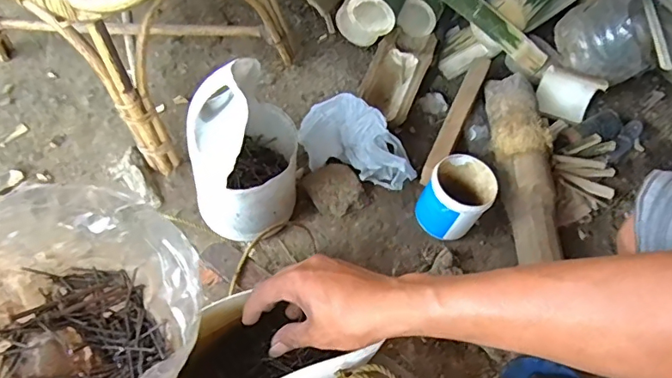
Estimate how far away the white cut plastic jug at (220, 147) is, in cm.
68.2
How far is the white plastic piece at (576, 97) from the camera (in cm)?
96.3
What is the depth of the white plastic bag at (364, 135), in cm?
80.8
